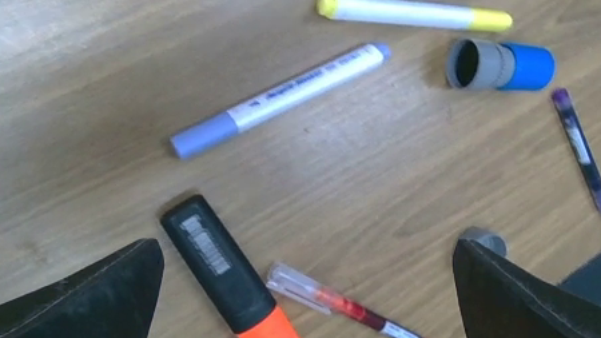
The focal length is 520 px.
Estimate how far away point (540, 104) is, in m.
0.348
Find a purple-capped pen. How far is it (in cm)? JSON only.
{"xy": [560, 95], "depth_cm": 34.7}
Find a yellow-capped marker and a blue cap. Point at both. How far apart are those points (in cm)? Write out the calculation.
Yellow-capped marker: at (338, 6), depth ≈ 26.2 cm
Blue cap: at (533, 62), depth ≈ 30.3 cm
Gap across the image ≈ 11.6 cm
Depth gap = 30.3 - 26.2 = 4.1 cm
Total distance = sqrt(gap across the image^2 + depth gap^2) = sqrt(11.6^2 + 4.1^2) = 12.3 cm
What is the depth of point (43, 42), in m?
0.220
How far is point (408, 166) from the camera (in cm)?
31.3
